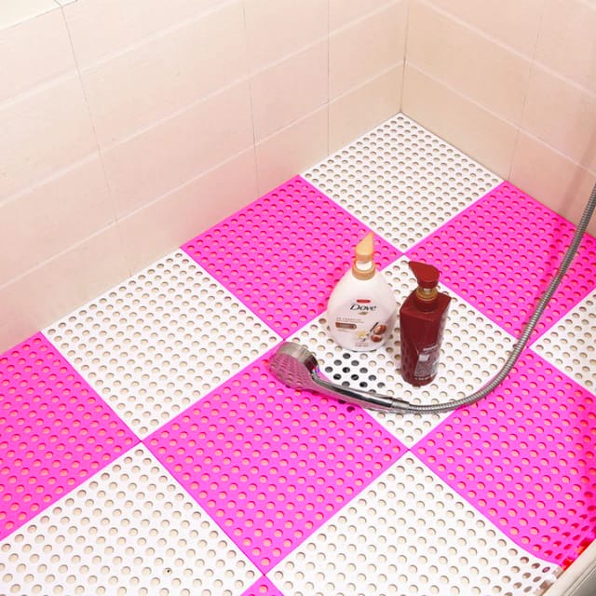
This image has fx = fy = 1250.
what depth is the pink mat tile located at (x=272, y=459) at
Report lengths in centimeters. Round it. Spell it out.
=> one hundred eighty-four centimetres
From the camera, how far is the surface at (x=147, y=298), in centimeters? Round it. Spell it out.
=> two hundred three centimetres
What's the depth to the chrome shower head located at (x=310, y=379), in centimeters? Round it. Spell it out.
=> one hundred eighty-five centimetres
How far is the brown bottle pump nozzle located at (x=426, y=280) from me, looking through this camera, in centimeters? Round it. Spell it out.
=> one hundred seventy-four centimetres
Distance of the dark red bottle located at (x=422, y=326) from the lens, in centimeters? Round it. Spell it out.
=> one hundred seventy-nine centimetres
